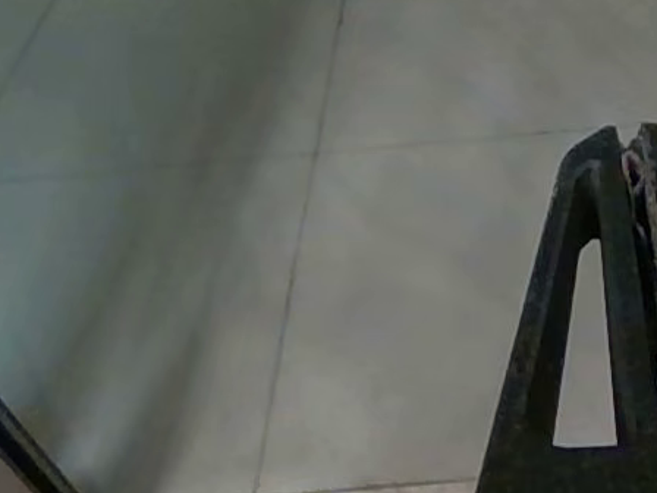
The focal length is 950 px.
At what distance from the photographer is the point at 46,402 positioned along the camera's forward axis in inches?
54.99

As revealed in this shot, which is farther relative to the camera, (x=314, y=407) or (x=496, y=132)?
(x=496, y=132)

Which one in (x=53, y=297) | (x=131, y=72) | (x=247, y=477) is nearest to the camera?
(x=247, y=477)

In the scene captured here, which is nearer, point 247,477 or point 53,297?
point 247,477

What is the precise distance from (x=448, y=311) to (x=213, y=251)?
15.46 inches

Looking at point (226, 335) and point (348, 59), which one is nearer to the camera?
point (226, 335)

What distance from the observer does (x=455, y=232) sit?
142.3cm

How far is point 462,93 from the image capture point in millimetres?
1635

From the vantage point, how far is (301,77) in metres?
1.757

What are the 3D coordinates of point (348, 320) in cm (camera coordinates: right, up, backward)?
(3.2, -10.3, -136.1)

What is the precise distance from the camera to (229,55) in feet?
6.059

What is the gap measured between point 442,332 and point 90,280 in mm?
552

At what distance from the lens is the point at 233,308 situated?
142.9cm

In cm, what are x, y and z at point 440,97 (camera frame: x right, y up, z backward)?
(19.6, 26.0, -164.2)

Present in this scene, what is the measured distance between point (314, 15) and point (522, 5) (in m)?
0.408

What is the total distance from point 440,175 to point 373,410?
43.3 cm

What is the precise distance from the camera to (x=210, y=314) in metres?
1.431

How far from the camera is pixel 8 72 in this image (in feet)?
6.375

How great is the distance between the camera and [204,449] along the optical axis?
1280 millimetres

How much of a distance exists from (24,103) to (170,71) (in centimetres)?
26.3

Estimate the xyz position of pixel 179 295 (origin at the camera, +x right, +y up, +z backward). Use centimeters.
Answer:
(-20.7, -7.0, -147.1)

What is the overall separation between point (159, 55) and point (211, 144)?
12.07 inches

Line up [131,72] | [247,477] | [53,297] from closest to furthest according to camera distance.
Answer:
[247,477]
[53,297]
[131,72]
